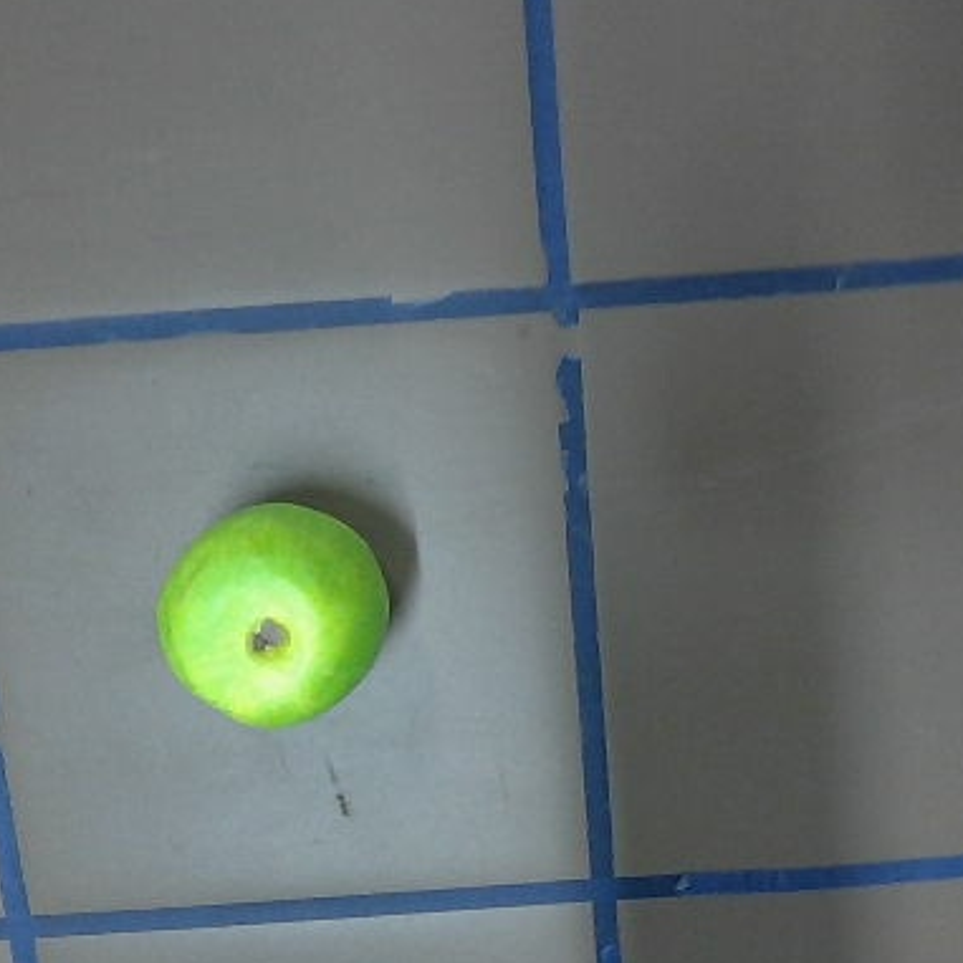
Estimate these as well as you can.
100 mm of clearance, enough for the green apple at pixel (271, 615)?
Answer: yes
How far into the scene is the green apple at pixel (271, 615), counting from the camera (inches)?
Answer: 15.3 in
